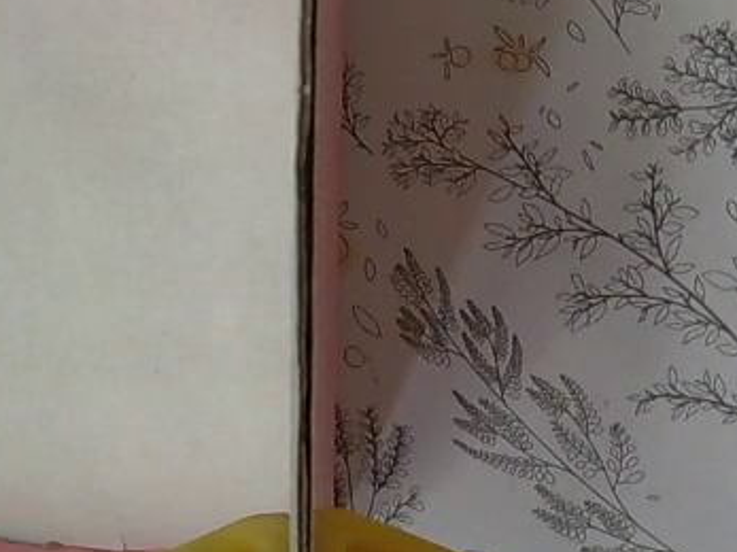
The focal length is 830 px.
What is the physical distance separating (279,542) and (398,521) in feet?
0.55

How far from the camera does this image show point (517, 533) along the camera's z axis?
0.782ft

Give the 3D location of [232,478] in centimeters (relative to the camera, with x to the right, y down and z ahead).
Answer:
(-4.0, 5.9, 24.3)

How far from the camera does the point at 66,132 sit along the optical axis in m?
0.23

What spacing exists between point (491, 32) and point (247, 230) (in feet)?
0.28

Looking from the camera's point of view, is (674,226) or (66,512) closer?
(674,226)

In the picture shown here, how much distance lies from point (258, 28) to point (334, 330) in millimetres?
89

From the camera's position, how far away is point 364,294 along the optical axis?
9.52 inches

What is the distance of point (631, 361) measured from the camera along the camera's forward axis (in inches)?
8.97

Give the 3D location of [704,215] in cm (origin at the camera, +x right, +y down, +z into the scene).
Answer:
(8.5, -1.6, 22.1)

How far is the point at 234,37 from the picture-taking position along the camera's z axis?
8.93 inches

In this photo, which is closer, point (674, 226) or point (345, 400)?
point (674, 226)

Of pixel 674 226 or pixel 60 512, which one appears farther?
pixel 60 512

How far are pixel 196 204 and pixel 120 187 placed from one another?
0.075ft

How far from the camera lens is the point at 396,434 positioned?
243mm

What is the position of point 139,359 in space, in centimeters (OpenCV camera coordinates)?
(-6.7, 2.5, 23.9)

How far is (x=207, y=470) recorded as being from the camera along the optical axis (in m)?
0.24

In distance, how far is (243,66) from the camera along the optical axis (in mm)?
228

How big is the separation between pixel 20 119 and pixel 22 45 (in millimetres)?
21

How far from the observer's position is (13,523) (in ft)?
0.80

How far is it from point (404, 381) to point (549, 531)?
56 millimetres
